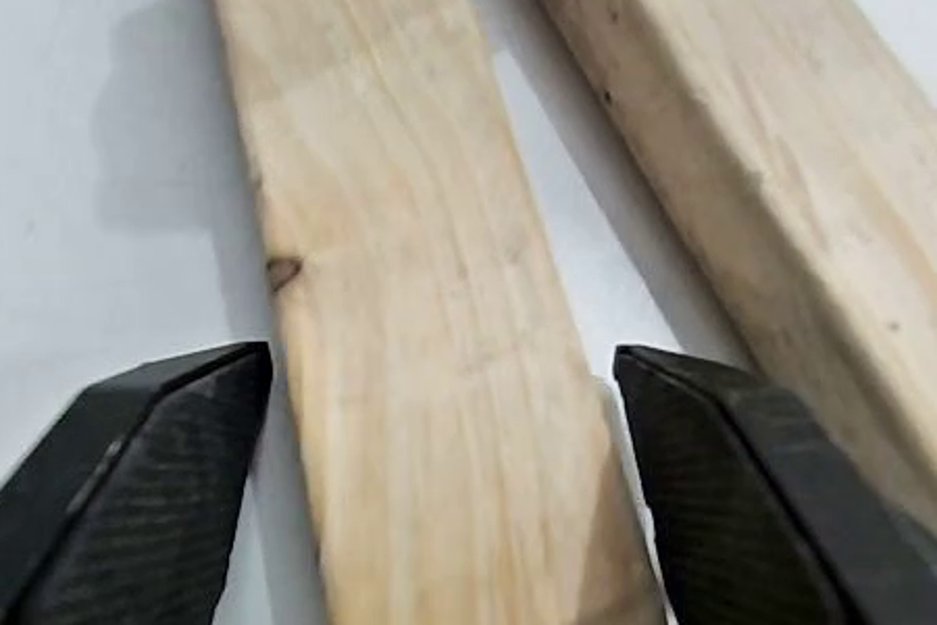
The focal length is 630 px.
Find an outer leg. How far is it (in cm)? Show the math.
Location: (398, 298)
Edge pixels: (273, 301), (548, 249)
Apparent size = √((548 − 273)² + (301 − 249)²) = 280 px
Real size ≈ 3.9 cm
Depth = focal length × real size ÷ apparent size = 630 × 3.9 ÷ 280 = 8.8 cm
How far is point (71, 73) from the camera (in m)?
0.115
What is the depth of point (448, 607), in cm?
7.5
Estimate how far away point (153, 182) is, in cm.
11.1
